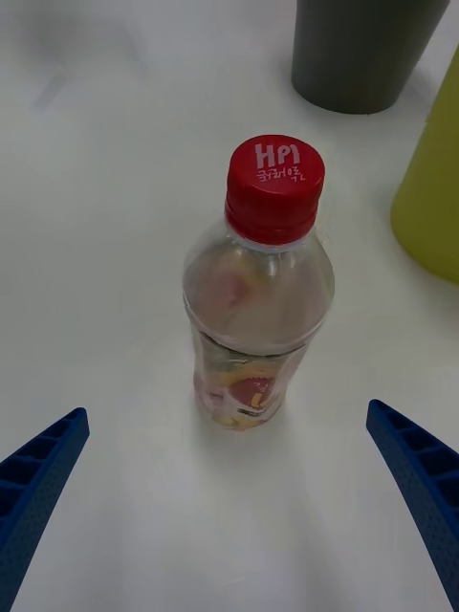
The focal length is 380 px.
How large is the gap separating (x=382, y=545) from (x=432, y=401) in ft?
0.369

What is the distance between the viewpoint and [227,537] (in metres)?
0.238

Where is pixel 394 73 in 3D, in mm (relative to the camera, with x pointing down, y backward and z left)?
(-288, -454, -206)

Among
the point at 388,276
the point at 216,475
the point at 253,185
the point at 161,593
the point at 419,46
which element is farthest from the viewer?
the point at 419,46

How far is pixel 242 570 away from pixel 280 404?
10.7cm

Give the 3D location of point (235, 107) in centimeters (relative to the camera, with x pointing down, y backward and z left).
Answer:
(-26.6, -49.3, -1.3)

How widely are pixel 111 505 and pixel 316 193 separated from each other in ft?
0.761

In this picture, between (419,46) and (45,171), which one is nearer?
(45,171)

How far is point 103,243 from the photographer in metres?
0.360

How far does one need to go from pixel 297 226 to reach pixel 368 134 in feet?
1.419

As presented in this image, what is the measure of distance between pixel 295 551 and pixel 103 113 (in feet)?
1.659

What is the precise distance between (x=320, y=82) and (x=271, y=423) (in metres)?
0.432

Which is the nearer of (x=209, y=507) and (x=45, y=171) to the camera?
(x=209, y=507)

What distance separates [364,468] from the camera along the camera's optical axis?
26.3 cm

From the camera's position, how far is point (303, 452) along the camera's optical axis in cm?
26.8

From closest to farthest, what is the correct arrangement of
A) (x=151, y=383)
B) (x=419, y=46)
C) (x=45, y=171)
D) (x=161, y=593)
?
(x=161, y=593) < (x=151, y=383) < (x=45, y=171) < (x=419, y=46)

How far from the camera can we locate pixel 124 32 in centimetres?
58.6

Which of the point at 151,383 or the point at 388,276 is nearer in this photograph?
the point at 151,383

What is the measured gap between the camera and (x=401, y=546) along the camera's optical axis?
0.238 meters

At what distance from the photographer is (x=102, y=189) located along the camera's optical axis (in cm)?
39.9

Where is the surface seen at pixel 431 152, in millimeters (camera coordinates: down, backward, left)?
(-128, -305, -169)

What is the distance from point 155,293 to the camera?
0.335m

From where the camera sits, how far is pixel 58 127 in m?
0.448
